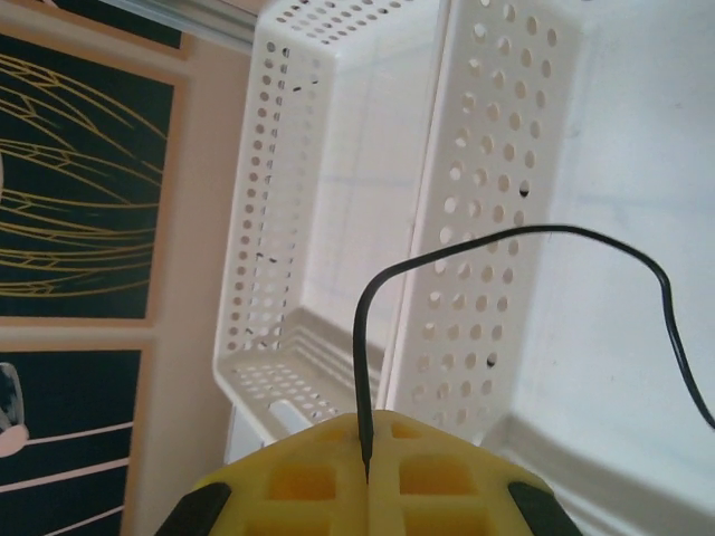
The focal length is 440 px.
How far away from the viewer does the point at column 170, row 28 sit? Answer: 21.3 inches
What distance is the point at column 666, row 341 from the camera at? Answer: 7.2 inches
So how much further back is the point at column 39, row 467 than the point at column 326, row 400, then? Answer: 7.7 inches
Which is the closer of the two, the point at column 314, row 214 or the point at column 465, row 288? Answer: The point at column 465, row 288
